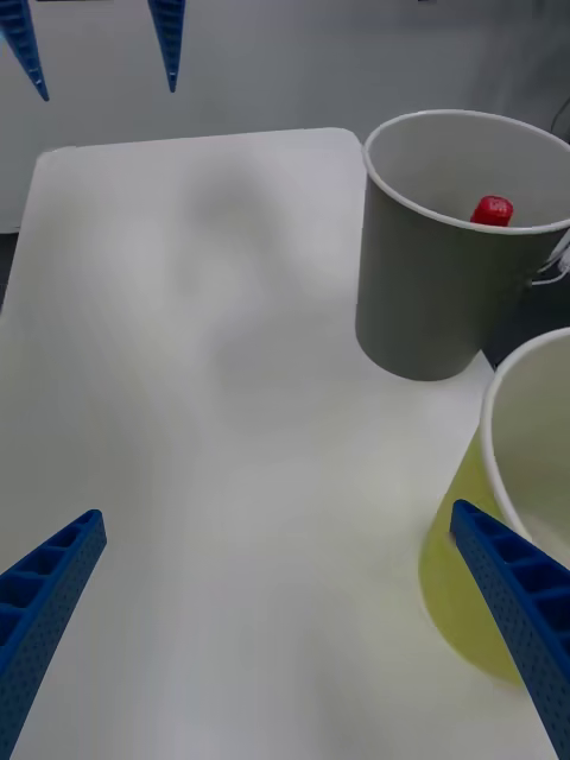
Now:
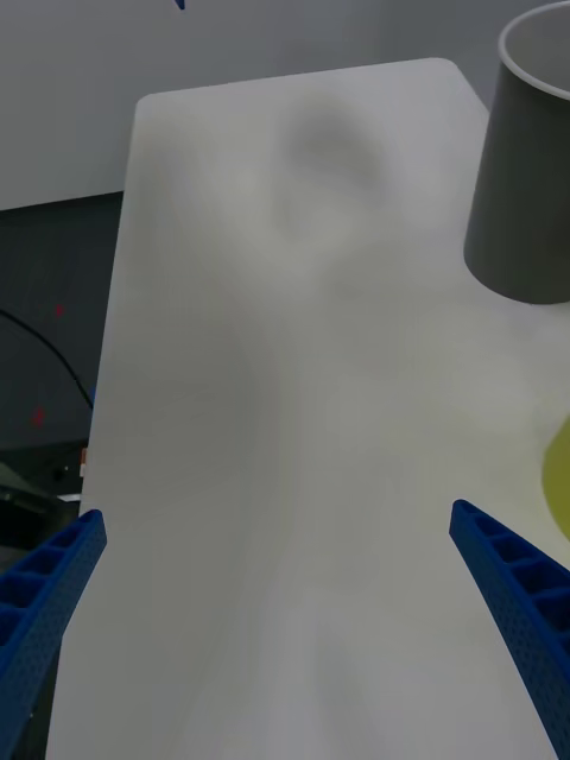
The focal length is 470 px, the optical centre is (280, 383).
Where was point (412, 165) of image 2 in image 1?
[311, 234]
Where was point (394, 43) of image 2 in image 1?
[313, 99]
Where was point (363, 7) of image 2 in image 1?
[282, 66]
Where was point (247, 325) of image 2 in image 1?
[135, 405]
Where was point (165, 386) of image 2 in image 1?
[42, 474]
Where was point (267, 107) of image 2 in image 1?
[174, 168]
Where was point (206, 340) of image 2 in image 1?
[90, 421]
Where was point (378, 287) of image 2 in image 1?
[270, 363]
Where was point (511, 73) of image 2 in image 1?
[372, 181]
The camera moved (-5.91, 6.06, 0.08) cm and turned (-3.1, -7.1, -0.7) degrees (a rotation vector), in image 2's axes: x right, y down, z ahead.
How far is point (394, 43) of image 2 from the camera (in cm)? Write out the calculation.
Same point in image 1: (313, 99)
Lens distortion: too large to triangulate
Estimated depth: about 162.3 cm
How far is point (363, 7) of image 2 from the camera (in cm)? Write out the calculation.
Same point in image 1: (282, 66)
Lens distortion: too large to triangulate
Estimated depth: about 151.5 cm
